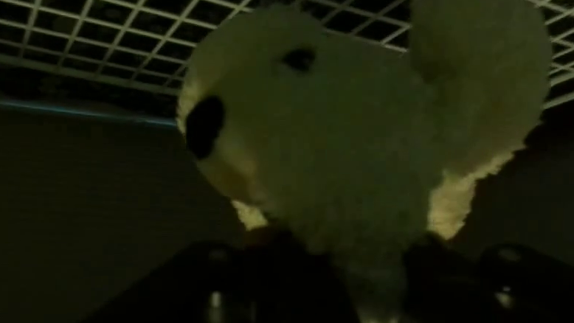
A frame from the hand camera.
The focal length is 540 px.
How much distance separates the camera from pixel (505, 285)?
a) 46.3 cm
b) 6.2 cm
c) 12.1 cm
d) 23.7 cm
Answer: c
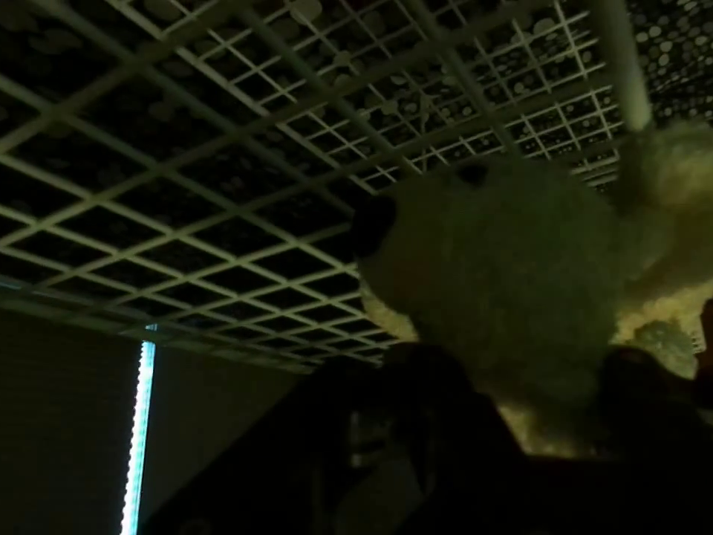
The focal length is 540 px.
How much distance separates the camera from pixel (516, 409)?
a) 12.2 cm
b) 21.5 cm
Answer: a
